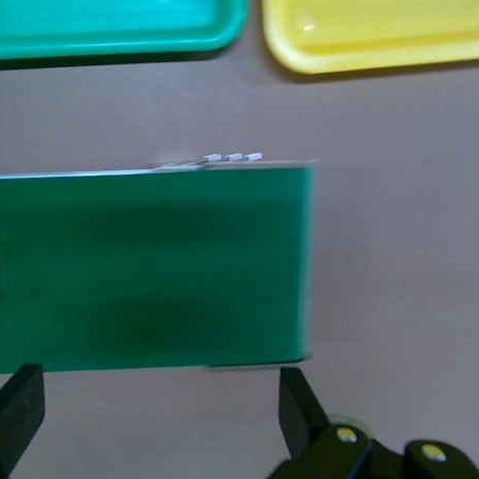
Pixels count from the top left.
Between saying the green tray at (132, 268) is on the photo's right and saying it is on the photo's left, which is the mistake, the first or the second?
the first

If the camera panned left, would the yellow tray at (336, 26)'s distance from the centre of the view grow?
yes

